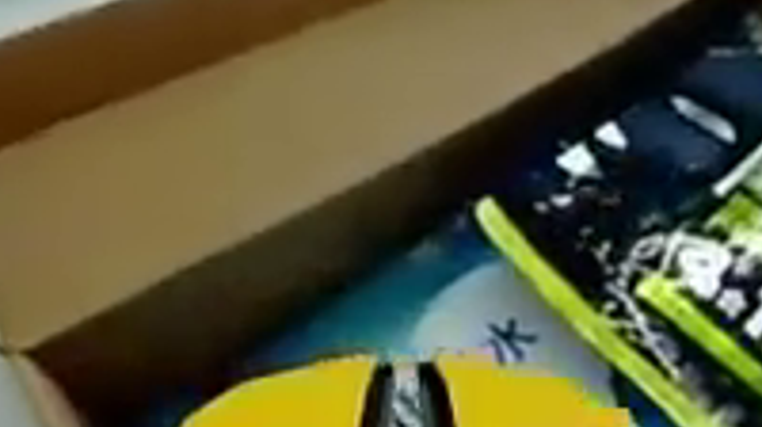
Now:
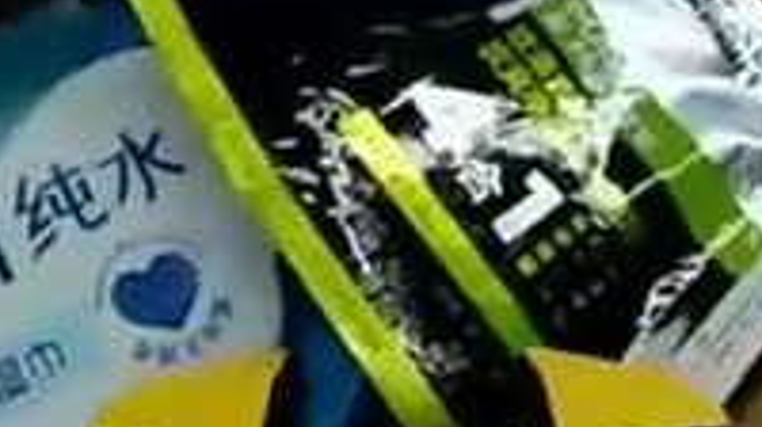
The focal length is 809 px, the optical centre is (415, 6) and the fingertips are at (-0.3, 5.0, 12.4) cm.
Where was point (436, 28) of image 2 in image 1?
[683, 211]
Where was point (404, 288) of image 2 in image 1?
[698, 381]
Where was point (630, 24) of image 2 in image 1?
out of view
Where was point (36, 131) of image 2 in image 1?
[427, 334]
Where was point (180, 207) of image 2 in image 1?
[545, 362]
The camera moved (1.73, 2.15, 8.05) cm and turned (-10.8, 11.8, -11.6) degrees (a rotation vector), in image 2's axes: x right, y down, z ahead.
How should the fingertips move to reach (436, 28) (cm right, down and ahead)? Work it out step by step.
Same point in image 1: (683, 211)
Lens distortion: too large to triangulate
Depth by eye ~ 16.9 cm
Right of the camera = (x - centre x) * depth / focal length = (436 - 415) * 16.9 / 809 = 0.4 cm
Down from the camera = (y - centre y) * depth / focal length = (28 - 6) * 16.9 / 809 = 0.5 cm
Offset = (right, down, depth) - fingertips = (0.4, 0.5, 16.9) - (-0.3, 5.0, 12.4) = (0.7, -4.5, 4.5) cm
If I closed now, would that point be between the fingertips? no
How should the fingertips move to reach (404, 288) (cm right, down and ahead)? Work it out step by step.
Same point in image 1: (698, 381)
Lens distortion: too large to triangulate
Depth by eye ~ 13.4 cm
Right of the camera ~ -0.2 cm
Down from the camera ~ 4.9 cm
Offset = (right, down, depth) - fingertips = (-0.2, 4.9, 13.4) - (-0.3, 5.0, 12.4) = (0.1, -0.1, 1.0) cm
If I closed now, would that point be between the fingertips? maybe
